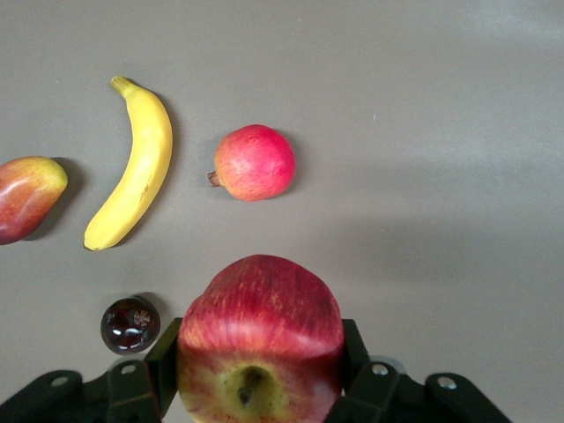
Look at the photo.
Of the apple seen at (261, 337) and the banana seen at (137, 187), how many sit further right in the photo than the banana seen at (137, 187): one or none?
one

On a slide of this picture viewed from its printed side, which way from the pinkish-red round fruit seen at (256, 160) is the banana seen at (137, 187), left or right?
left

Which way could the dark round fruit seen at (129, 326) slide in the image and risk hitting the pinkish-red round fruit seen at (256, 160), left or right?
right

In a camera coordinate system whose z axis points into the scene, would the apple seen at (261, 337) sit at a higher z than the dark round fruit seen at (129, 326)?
no

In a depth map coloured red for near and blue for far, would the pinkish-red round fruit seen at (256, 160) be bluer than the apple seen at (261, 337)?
yes

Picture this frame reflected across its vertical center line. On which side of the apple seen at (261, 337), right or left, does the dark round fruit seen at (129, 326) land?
right

